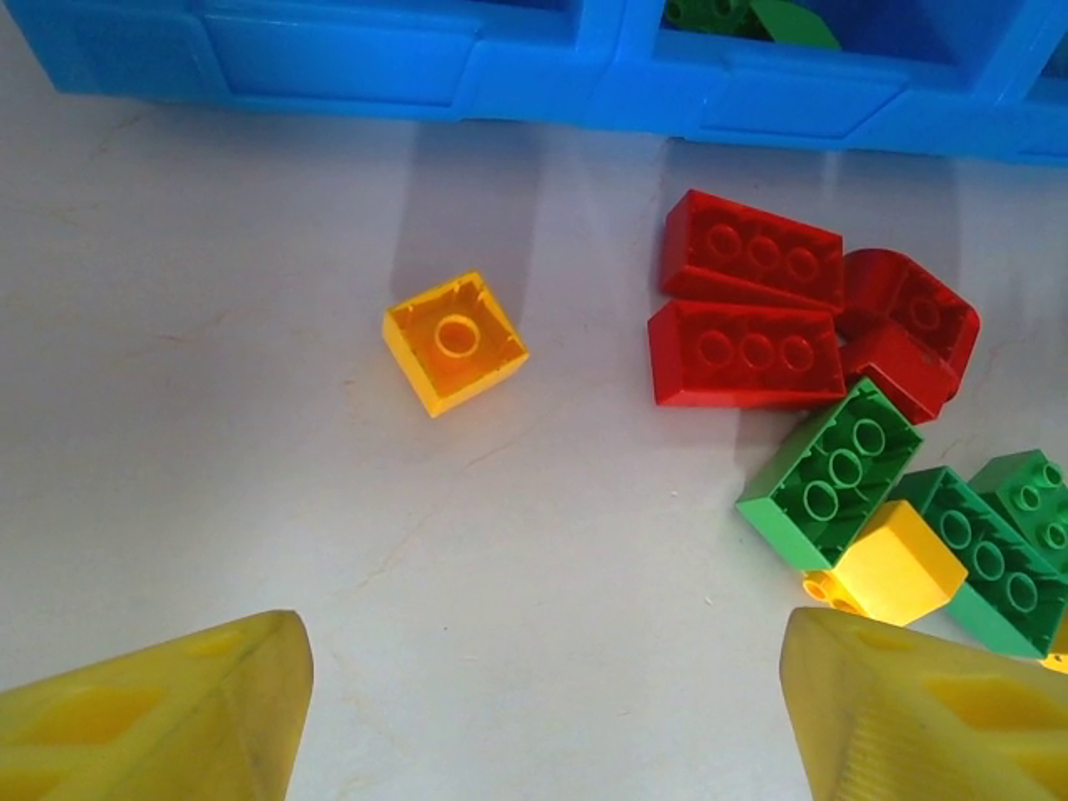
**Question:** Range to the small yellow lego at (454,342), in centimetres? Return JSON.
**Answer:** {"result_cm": 19.1}

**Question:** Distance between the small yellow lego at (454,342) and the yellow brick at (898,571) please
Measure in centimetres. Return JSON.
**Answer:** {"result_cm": 15.5}

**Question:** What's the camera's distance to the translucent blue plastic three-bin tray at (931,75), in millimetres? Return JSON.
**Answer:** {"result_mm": 229}

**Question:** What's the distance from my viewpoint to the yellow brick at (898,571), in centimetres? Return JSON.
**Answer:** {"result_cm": 20.4}

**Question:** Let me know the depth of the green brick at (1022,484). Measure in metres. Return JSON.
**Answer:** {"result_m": 0.237}

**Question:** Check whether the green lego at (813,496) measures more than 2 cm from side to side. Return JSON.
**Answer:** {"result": true}

